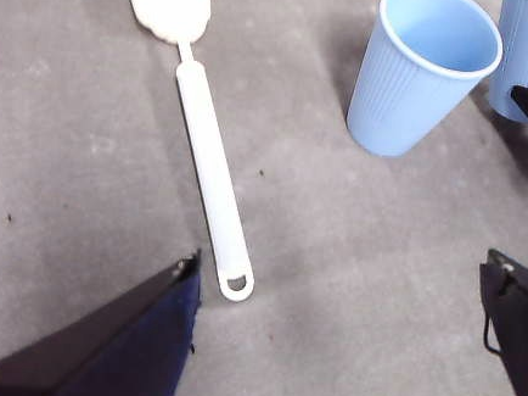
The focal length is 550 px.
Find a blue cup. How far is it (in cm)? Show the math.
Position in the image: (434, 43)
Edge pixels: (347, 119), (471, 0)
Apparent size = √((471 − 347)² + (119 − 0)²) = 172 px
Actual size ≈ 11.9 cm
Distance = focal length × actual size ÷ apparent size = 550 × 11.9 ÷ 172 = 38.1 cm
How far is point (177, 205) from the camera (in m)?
0.339
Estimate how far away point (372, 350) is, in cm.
32.5
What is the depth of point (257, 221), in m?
0.350
